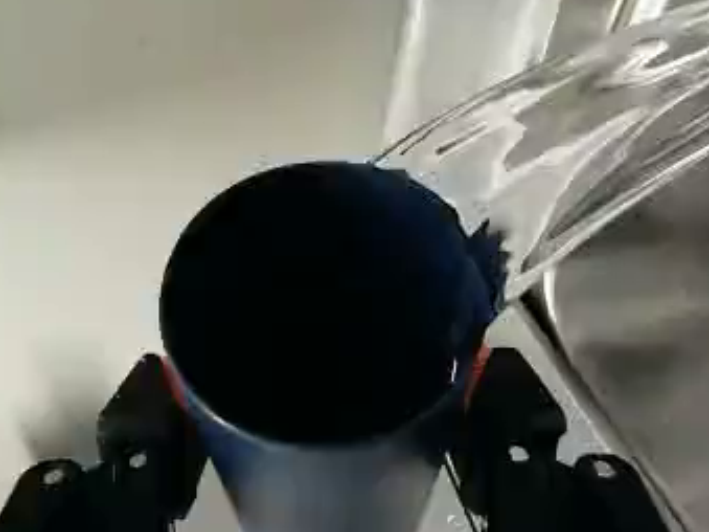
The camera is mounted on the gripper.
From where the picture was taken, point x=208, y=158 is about 443 millimeters away.
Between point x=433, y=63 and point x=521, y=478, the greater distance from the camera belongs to point x=433, y=63.
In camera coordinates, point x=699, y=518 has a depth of 310 millimeters.
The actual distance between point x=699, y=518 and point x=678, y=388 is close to 99 millimeters.
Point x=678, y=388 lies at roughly 382 millimeters from the camera.
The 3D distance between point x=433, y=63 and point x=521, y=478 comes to 366 millimeters.
